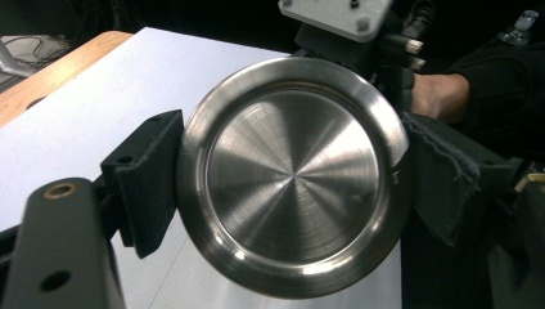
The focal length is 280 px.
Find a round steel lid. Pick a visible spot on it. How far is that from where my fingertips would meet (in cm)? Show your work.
Where the fingertips would meet: pixel (284, 142), depth ≈ 10.8 cm
Round steel lid: pixel (293, 200), depth ≈ 8.9 cm
Ahead = object depth - fingertip depth = 8.9 - 10.8 = -1.9 cm
Right of the fingertips ≈ 0.2 cm
Down from the fingertips ≈ 1.9 cm
Distance = sqrt(ahead^2 + right^2 + down^2) = sqrt((-1.9)^2 + 0.2^2 + 1.9^2) = 2.7 cm
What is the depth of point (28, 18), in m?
1.75
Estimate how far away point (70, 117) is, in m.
0.38
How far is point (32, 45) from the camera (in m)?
1.73
